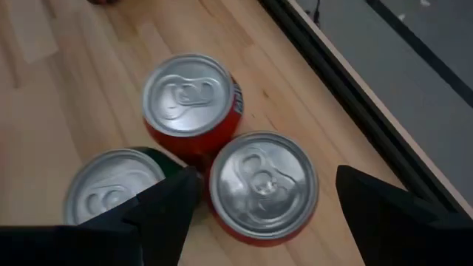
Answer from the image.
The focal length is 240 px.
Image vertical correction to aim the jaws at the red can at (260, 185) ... Down.
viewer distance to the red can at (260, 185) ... 12 centimetres.
